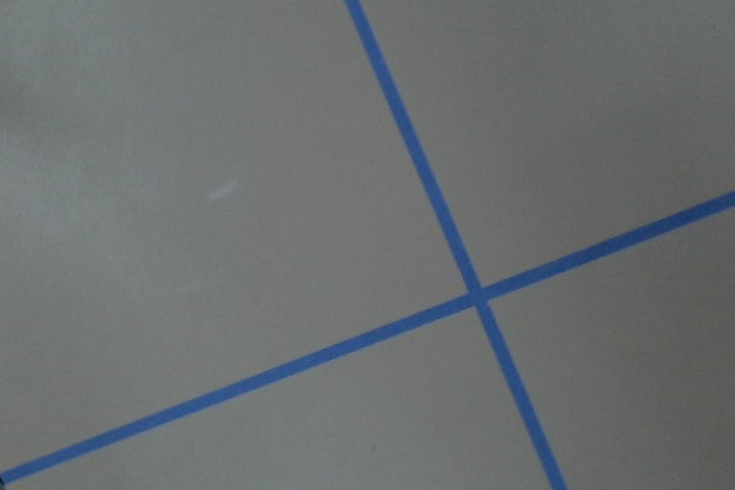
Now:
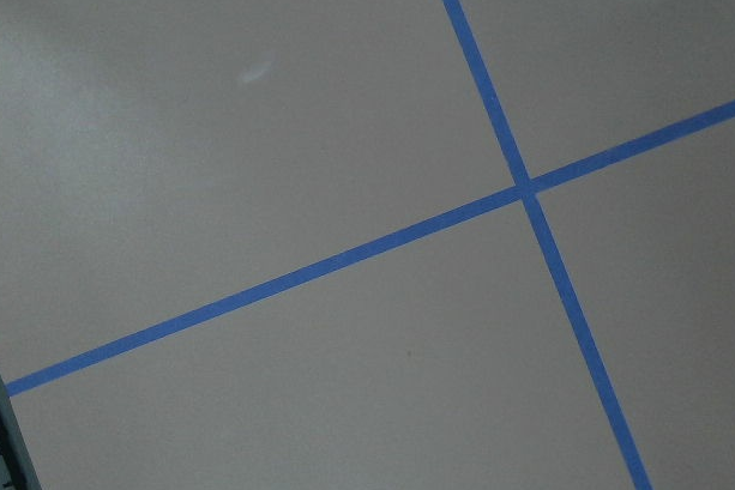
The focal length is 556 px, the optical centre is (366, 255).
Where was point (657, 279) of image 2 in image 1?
[600, 381]
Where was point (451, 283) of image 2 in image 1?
[410, 384]
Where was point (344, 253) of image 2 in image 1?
[311, 355]
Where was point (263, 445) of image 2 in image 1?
out of view
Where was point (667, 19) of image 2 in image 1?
[607, 139]
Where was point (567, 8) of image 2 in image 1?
[514, 129]
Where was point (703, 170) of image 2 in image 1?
[642, 280]
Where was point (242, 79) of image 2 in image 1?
[214, 193]
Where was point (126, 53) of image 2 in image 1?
[105, 167]
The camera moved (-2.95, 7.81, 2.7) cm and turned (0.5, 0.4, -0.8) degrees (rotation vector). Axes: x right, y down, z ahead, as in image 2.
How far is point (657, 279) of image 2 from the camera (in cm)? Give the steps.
Same point in image 1: (600, 381)
Lens distortion: small
Corrected for the turn = (600, 381) rotated by (-0.5, -0.4, 0.8) degrees = (594, 389)
Disparity in y = 389 - 279 = 110 px
Pixels from centre = 389 - 255 = 134 px
Depth = (focal length * move down - pixels from centre * move ahead) / disparity = (556 * 7.81 - 134 * 2.7) / 110 = (4342.36 - 361.8) / 110 = 3980.56 / 110 = 36.2 cm
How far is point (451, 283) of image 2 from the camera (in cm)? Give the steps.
Same point in image 1: (410, 384)
Lens distortion: small
Corrected for the turn = (410, 384) rotated by (-0.5, -0.4, 0.8) degrees = (404, 390)
Disparity in y = 390 - 283 = 107 px
Pixels from centre = 390 - 255 = 135 px
Depth = (focal length * move down - pixels from centre * move ahead) / disparity = (556 * 7.81 - 135 * 2.7) / 107 = (4342.36 - 364.5) / 107 = 3977.86 / 107 = 37.2 cm
